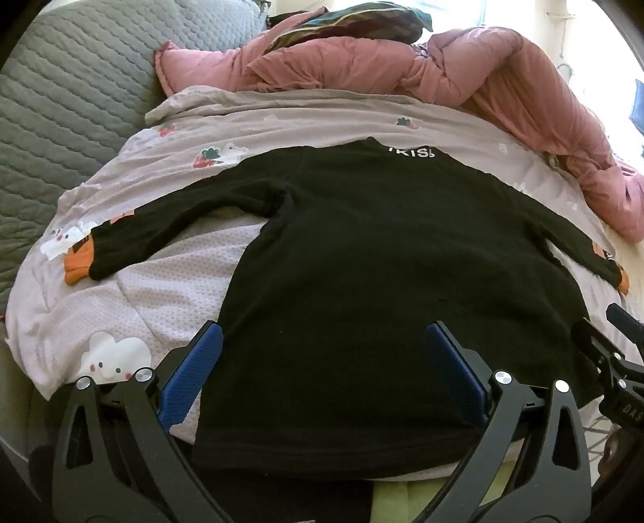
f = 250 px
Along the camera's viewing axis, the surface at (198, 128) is 46.4 cm out.
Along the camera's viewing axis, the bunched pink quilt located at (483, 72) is 42.1 cm out.
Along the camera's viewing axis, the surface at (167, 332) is 16.1 cm out.
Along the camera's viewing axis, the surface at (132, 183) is 32.4 cm out.
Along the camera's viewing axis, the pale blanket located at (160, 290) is 18.7 cm out.
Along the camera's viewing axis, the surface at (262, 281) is 19.4 cm out.
